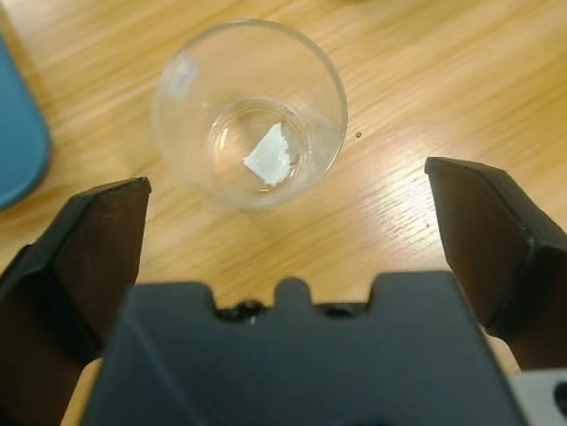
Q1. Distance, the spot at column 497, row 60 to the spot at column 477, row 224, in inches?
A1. roughly 7.3 inches

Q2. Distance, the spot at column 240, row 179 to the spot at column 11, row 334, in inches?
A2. roughly 6.1 inches

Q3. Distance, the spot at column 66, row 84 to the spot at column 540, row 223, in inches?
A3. roughly 9.6 inches

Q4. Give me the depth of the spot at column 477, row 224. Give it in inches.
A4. Approximately 3.5 inches.

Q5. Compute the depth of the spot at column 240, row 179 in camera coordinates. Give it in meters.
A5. The camera is 0.215 meters from the spot at column 240, row 179.

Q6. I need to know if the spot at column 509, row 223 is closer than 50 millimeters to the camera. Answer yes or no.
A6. No.

